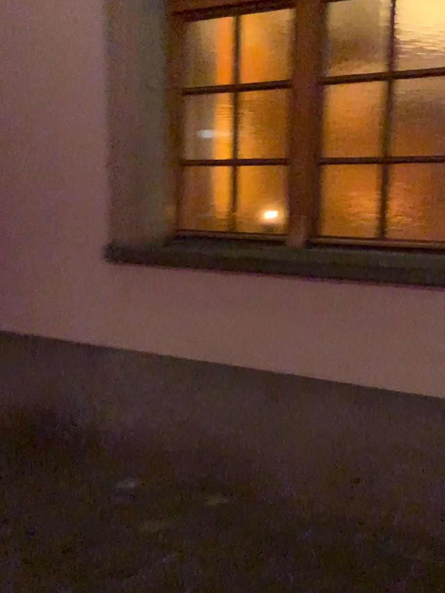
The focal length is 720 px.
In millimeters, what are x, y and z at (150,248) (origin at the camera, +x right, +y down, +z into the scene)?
(-320, -213, 3226)

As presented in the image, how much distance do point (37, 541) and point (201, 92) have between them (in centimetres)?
200

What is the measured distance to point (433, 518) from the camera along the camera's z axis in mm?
2608

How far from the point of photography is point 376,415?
269 cm

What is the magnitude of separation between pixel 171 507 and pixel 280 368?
28.5 inches

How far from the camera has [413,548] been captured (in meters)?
2.57

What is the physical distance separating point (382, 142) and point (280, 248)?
0.58m

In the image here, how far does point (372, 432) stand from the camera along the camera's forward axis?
8.91 ft

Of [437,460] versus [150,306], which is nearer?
[437,460]

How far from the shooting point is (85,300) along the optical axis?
135 inches

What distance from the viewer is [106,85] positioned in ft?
10.2

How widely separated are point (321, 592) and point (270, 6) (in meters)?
2.31

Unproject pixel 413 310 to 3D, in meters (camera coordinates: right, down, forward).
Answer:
(0.69, 0.05, 2.59)

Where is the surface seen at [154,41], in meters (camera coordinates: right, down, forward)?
(-0.31, -1.14, 3.22)

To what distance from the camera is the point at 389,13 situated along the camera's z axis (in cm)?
278

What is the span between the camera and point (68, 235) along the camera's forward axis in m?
3.48

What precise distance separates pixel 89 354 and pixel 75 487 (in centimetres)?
61

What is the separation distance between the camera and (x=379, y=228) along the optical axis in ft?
9.22

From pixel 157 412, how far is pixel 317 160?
1298 mm
